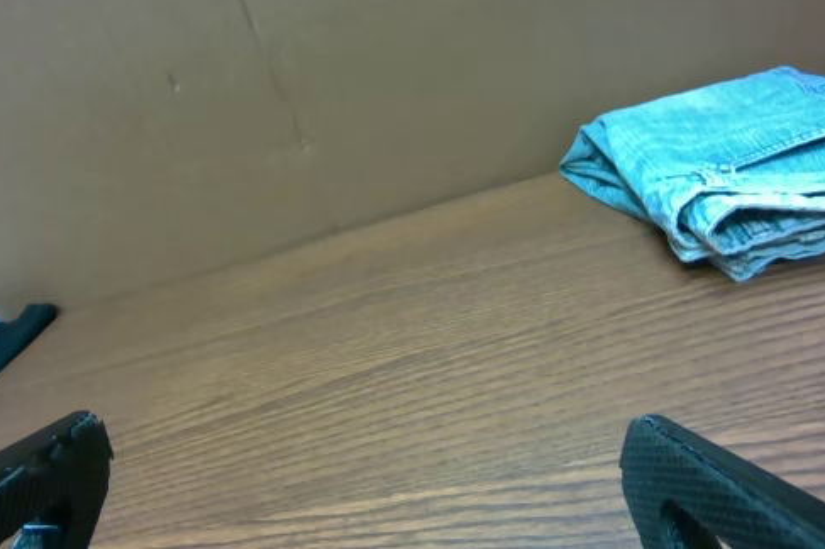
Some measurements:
Is the denim at <759, 161> beyond where the jaws end up after a 20 cm advance along their pointing direction?
=> yes
In the left-right direction, how far is the denim at <759, 161> from the fingers?
=> right 27.9 cm
